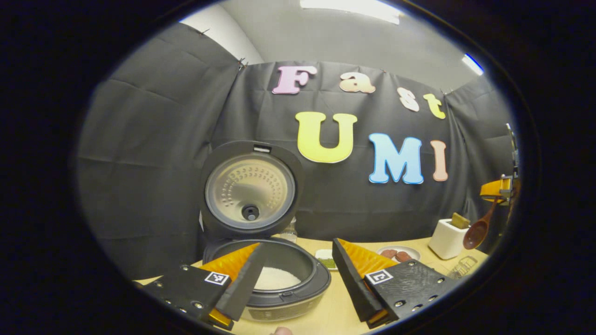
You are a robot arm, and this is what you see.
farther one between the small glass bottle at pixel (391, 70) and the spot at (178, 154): no small glass bottle in view
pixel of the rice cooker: (267, 272)
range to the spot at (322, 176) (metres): 0.801
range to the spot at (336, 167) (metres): 0.794
